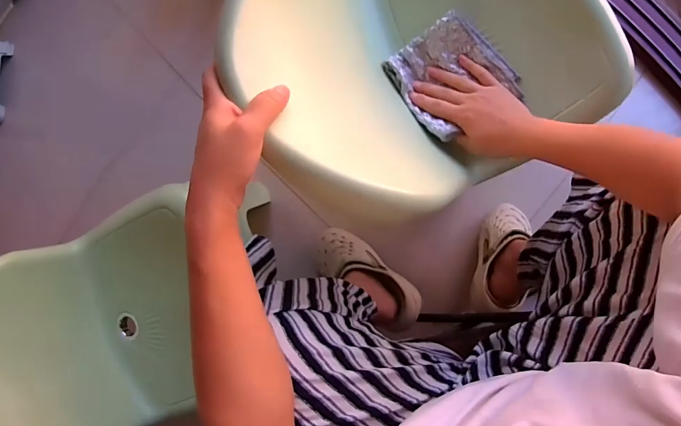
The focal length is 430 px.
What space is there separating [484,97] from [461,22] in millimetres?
102

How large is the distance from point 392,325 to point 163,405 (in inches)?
15.58

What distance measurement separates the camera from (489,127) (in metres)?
0.419

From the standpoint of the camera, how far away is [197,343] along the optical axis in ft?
1.021

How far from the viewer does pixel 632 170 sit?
0.297 m

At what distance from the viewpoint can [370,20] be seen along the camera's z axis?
1.624ft

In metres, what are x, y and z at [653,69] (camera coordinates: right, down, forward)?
(0.753, -0.343, 0.781)

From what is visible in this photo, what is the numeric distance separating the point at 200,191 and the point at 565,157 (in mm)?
324

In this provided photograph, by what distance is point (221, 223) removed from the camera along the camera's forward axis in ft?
1.000

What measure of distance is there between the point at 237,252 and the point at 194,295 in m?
0.048

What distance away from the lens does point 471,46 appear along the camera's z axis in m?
0.476

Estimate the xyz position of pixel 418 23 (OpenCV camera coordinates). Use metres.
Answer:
(0.099, -0.245, 0.507)

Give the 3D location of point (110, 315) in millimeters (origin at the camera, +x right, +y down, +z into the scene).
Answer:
(-370, 166, 597)

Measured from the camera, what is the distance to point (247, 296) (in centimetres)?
31.7

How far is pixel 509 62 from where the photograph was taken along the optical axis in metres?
0.467

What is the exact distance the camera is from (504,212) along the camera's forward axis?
76.2 centimetres
